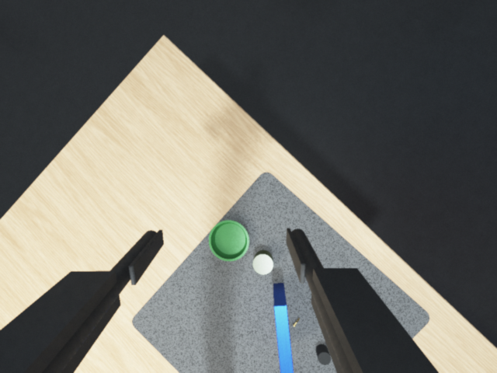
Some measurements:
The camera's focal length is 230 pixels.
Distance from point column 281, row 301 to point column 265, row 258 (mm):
74
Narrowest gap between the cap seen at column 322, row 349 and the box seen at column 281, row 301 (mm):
48
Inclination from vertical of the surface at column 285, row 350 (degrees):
90
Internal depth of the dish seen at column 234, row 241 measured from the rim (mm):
15
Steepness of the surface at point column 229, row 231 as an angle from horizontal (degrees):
0
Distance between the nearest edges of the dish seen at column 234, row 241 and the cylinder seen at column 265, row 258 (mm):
18
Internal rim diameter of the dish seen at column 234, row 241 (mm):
68
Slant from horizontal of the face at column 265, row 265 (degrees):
0
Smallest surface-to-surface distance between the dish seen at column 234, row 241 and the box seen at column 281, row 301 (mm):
79
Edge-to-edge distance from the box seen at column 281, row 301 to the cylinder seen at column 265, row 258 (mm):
30
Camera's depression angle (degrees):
85
